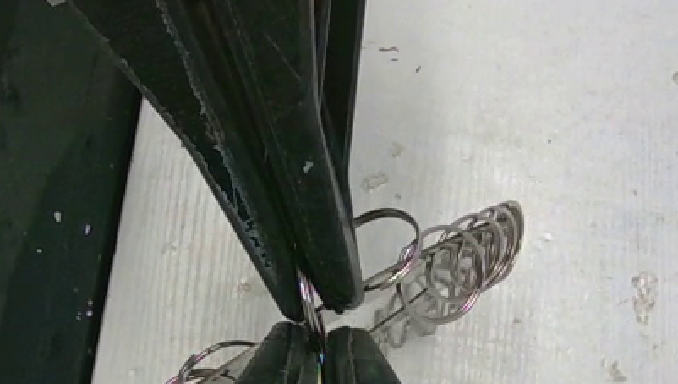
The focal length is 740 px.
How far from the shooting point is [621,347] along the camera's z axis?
0.30 meters

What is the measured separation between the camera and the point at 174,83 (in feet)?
0.39

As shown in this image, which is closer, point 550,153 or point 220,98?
point 220,98

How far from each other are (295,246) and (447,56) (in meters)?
0.22

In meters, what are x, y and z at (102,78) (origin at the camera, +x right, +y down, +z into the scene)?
(-0.107, -0.051, 0.336)

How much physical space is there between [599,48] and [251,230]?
0.26 m

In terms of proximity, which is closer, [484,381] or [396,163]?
[484,381]

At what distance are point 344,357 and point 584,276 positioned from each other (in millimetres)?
213

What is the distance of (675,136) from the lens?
0.33 metres

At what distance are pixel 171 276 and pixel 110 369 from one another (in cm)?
4.6

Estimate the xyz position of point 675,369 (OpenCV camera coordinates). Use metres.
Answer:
(0.138, 0.073, 0.296)

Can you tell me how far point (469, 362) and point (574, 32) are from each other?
0.16 meters

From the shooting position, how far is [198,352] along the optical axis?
0.991 ft

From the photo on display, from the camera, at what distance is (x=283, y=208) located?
0.13 meters

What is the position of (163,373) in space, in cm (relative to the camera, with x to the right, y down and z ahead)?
(-7.3, 7.5, 30.1)

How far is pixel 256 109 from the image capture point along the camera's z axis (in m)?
0.12

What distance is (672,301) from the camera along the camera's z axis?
0.997 feet

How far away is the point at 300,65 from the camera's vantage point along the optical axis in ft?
0.39

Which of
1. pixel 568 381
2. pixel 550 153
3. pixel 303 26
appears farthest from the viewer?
pixel 550 153

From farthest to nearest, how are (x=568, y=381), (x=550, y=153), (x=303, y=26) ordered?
(x=550, y=153), (x=568, y=381), (x=303, y=26)

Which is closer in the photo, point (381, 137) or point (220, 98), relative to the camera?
point (220, 98)

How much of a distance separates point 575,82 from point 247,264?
0.17 metres

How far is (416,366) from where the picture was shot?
29.9 centimetres
